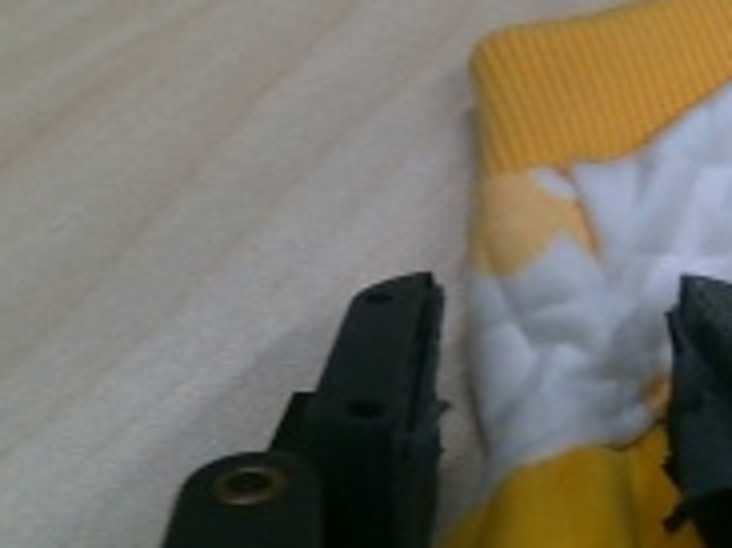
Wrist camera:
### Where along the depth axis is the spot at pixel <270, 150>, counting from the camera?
5.1 in

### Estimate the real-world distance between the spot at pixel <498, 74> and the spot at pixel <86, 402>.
2.6 in

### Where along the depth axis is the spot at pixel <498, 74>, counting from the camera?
4.2 in

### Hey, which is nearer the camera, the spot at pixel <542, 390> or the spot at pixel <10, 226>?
the spot at pixel <542, 390>

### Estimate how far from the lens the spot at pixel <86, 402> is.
4.6 in

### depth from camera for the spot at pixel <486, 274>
4.0 in

